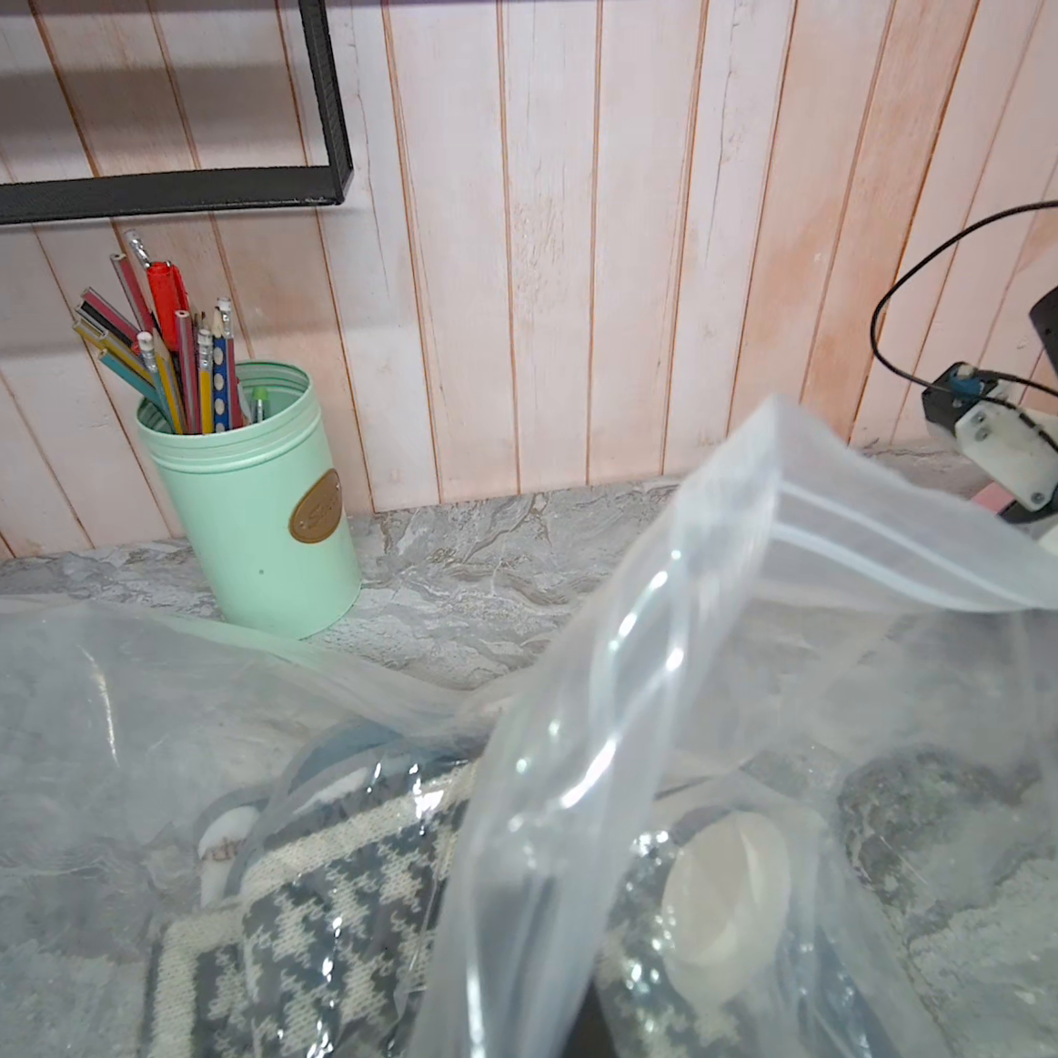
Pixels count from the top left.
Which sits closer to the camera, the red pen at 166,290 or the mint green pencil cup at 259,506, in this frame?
the red pen

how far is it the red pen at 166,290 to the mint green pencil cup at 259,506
~4.5 in

